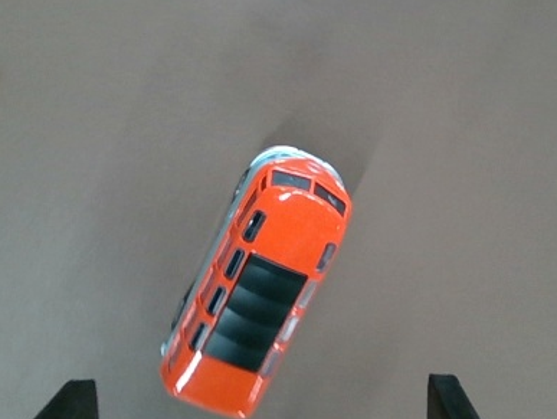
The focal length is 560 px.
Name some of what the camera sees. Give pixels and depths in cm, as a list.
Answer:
- bus [261,288]: 24.2 cm

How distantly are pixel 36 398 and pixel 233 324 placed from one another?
4.92 inches

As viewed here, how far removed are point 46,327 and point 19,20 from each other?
0.148m

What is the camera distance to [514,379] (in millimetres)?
323

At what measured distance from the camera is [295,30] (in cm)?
26.3

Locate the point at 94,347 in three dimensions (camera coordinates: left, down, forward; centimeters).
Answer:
(9.4, 7.0, 29.2)

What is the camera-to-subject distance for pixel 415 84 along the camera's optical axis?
275mm

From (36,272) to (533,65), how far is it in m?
0.271

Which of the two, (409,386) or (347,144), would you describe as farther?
(409,386)

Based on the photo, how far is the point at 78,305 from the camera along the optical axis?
0.286 meters

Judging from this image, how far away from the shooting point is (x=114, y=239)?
27.9 centimetres

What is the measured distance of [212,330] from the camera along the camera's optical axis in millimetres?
246

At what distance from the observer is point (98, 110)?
0.864 feet

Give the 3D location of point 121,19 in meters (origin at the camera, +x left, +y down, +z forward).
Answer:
(0.072, -0.088, 0.255)

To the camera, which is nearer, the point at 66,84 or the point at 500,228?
the point at 66,84

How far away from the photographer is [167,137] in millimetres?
270

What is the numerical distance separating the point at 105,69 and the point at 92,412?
162 mm

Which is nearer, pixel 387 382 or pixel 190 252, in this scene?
pixel 190 252
